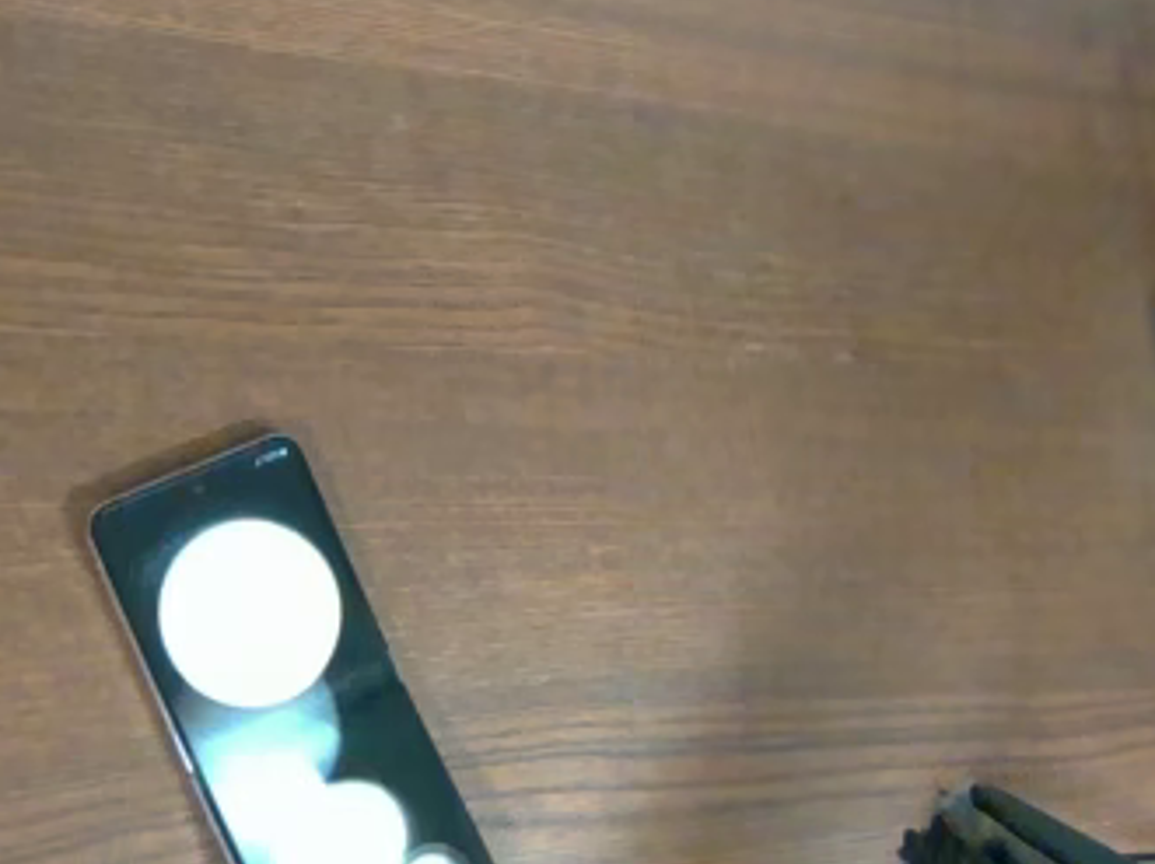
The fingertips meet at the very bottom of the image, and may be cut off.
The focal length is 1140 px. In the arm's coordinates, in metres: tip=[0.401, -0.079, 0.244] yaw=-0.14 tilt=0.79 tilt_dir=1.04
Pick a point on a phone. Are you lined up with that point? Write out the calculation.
Phone: at (306, 746)
Going straight down, the gripper lands at: (82, 765)
Offset right in the image ≈ 0.064 m
Offset up in the image ≈ 0.006 m
Image right, in the arm's axes = (cos(yaw), sin(yaw)) = (cos(-0.14), sin(-0.14)) = (0.990, -0.140)
Image up, in the arm's axes = (-sin(yaw), cos(yaw)) = (0.140, 0.990)
Move = offset right × image right + offset up × image up = 0.064 × (0.990, -0.140) + 0.006 × (0.140, 0.990) = (0.064, -0.003) m
Goal = tip + move = (0.401, -0.079) + (0.064, -0.003) = (0.465, -0.082) m
Length of the move = √(0.064² + (-0.003)²) = 0.064 m
Lined up (within 0.02 m)? 0.064 ≥ 0.02, so no
